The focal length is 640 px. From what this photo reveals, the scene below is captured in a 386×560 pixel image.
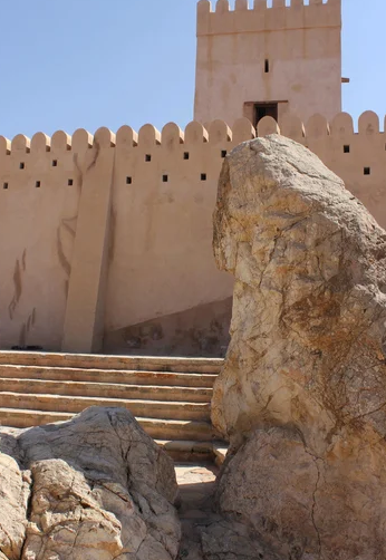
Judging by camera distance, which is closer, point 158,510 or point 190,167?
point 158,510

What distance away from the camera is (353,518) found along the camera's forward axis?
10.7 ft

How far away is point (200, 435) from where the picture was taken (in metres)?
6.18

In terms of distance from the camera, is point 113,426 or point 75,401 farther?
point 75,401

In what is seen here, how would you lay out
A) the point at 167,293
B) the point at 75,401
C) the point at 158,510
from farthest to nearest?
the point at 167,293 → the point at 75,401 → the point at 158,510

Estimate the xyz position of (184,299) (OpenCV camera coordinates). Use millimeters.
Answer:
(-137, 320, 10481)

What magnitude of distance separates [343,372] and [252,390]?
0.61 m

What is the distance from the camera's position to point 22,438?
3.39 meters

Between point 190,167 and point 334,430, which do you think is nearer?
point 334,430

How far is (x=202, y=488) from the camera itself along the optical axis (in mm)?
4465

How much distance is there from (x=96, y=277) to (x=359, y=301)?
7758mm

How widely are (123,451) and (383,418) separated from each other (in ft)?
4.49

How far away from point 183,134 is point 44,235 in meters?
3.06

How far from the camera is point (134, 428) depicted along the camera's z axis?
3626mm

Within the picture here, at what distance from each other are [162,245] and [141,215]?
2.19 feet

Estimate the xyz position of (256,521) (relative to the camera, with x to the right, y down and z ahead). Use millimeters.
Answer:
(333, 1275, 3377)

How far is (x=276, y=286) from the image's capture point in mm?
3666

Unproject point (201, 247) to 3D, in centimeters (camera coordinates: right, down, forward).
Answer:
(14, -54, 1053)

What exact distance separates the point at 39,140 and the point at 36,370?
5245 mm

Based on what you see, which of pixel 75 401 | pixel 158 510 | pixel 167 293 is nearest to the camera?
pixel 158 510

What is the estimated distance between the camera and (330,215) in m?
3.62

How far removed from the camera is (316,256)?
11.7 ft

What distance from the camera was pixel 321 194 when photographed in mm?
3708
